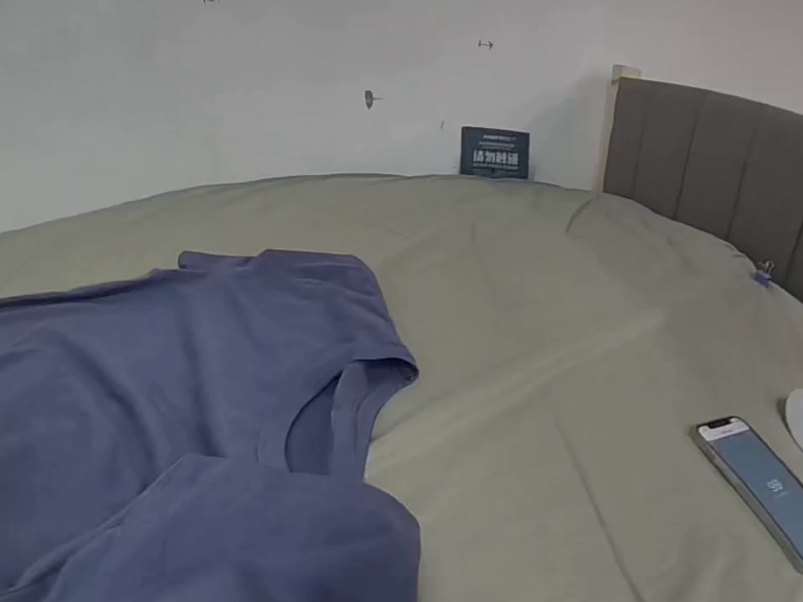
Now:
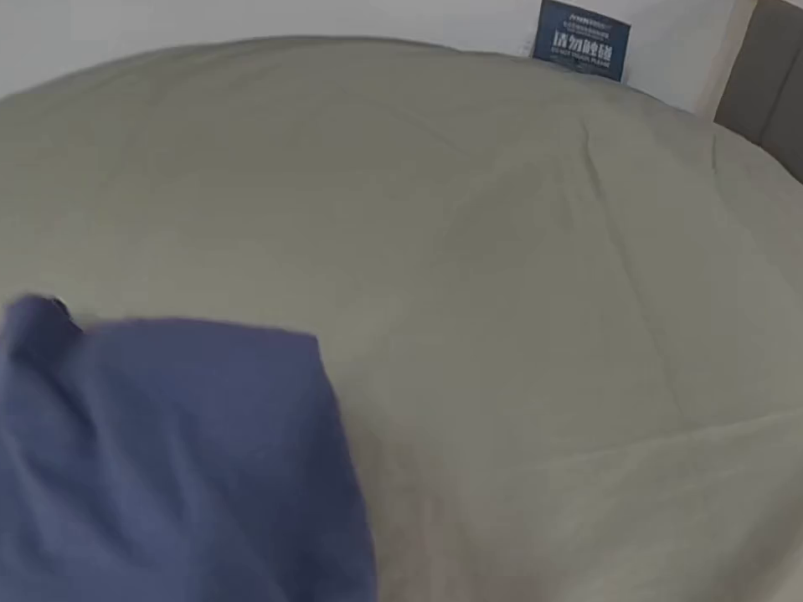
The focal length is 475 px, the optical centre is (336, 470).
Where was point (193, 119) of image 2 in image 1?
[242, 225]
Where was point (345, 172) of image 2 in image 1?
[334, 246]
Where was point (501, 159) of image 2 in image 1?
[419, 233]
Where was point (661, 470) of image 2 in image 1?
[492, 326]
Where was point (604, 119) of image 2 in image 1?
[496, 204]
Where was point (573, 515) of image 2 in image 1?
[445, 338]
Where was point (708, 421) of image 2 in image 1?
[523, 312]
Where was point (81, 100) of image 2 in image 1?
[154, 215]
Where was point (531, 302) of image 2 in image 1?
[427, 283]
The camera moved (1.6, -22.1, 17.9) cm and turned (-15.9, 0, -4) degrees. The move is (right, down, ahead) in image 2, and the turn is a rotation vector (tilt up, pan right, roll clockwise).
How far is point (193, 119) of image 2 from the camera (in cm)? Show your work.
In image 1: (242, 225)
Lens distortion: too large to triangulate
Estimated depth ≈ 32.5 cm
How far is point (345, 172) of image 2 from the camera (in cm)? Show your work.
In image 1: (334, 246)
Lens distortion: too large to triangulate
Estimated depth ≈ 26.6 cm
